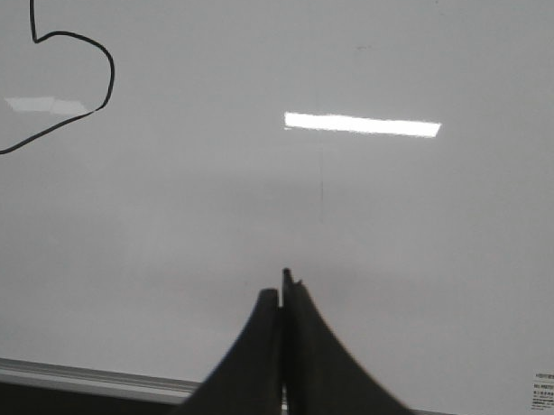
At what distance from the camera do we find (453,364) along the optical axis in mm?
298

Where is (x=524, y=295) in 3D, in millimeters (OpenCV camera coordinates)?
(160, 57, 291)

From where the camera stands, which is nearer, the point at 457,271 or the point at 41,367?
the point at 457,271

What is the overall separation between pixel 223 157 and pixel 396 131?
0.118 meters

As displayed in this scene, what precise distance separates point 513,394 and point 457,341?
0.165 ft

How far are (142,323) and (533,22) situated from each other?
1.084ft

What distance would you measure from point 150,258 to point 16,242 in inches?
3.99

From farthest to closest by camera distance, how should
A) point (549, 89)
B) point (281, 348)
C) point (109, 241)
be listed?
1. point (109, 241)
2. point (549, 89)
3. point (281, 348)

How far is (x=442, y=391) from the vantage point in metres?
0.300

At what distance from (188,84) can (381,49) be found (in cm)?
13.2

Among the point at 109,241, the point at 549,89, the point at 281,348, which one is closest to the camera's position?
the point at 281,348

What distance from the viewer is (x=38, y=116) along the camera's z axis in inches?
12.58

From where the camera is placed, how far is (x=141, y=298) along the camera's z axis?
0.319 m

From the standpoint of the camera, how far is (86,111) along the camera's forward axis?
12.41 inches

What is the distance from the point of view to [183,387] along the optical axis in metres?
0.329

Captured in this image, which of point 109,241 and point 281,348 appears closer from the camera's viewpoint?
point 281,348

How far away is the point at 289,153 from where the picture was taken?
30.1 cm

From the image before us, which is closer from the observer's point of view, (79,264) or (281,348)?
(281,348)

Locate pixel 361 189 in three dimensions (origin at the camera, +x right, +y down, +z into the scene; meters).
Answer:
(0.056, -0.012, 0.297)

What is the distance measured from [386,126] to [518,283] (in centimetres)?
13.2

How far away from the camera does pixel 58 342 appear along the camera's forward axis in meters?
0.335

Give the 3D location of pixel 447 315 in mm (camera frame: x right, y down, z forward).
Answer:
(112, 71, 296)

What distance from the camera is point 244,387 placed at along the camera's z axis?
7.2 cm
